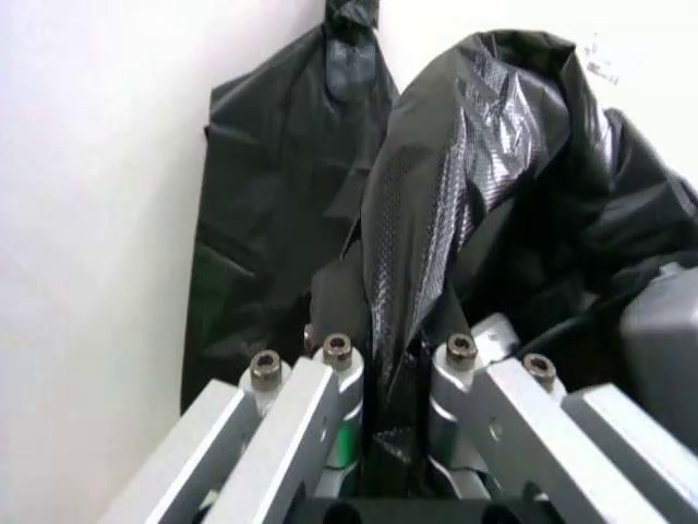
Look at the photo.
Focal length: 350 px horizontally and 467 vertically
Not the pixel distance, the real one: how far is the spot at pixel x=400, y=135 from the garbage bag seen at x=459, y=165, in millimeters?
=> I get 22 millimeters.
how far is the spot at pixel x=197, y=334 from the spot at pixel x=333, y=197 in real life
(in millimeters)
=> Approximately 185 millimeters.
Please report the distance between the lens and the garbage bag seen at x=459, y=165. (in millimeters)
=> Somewhere near 105 millimeters.
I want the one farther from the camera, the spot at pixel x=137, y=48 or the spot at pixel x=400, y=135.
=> The spot at pixel x=137, y=48, it's more distant.
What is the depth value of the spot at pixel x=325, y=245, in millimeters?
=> Close to 413 millimeters.
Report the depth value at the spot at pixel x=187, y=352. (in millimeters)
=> Looks like 366 millimeters.
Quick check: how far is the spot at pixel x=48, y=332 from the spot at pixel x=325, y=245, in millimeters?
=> Roughly 288 millimeters.
